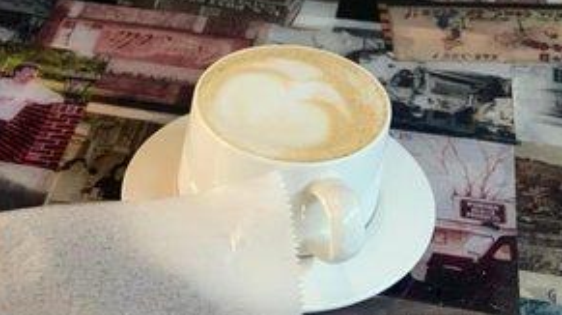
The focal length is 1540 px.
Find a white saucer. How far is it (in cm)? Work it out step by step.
Pixel: (319, 277)
Edges: (130, 169), (423, 250)
Span in pixels = √((423 - 130)² + (250 - 169)²) = 304 px
Physical span ≈ 12.9 cm
Depth = focal length · physical span / span in pixels = 1540 · 12.9 / 304 = 65.3 cm
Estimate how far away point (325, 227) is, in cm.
59.2
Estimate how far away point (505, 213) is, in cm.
68.6
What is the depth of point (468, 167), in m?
0.708
